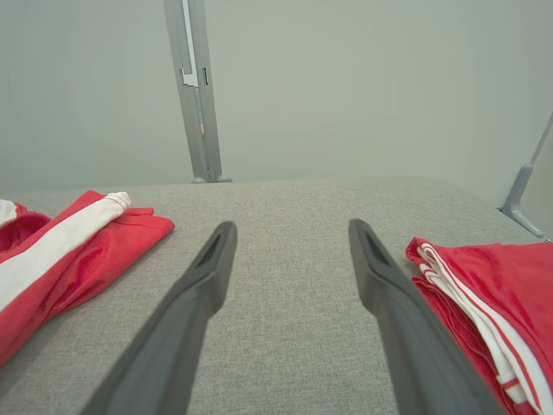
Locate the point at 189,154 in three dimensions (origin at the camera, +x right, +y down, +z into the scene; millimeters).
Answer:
(-220, -133, 724)

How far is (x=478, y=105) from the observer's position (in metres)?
0.724

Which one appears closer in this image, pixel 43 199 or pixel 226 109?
pixel 43 199

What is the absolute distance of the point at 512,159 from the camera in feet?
2.666

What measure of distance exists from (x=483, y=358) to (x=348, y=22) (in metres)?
0.658

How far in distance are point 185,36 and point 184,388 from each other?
68.7 centimetres

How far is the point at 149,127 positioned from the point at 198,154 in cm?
12.7

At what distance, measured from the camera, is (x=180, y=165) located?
735 mm

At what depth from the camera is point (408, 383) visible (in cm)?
6.1

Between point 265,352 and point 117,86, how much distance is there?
660mm

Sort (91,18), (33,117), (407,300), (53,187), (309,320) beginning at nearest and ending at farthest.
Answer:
1. (407,300)
2. (309,320)
3. (91,18)
4. (33,117)
5. (53,187)

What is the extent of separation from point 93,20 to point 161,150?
290mm

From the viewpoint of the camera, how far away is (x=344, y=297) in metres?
0.241

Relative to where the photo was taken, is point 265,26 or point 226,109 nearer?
point 265,26

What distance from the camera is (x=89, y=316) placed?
0.223 m

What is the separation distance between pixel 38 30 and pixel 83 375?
2.286 feet

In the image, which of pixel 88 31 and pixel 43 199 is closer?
pixel 43 199

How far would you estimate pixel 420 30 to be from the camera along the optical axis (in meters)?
0.629

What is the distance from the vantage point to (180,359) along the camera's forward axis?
0.063 meters

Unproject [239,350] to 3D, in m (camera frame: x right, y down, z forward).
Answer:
(-0.026, 0.101, 0.202)

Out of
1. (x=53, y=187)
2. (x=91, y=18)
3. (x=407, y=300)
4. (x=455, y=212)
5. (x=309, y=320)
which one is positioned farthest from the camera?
(x=53, y=187)

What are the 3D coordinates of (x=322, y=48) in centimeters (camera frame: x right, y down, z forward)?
(10.2, -35.6, 63.2)

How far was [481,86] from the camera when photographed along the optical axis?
700 millimetres
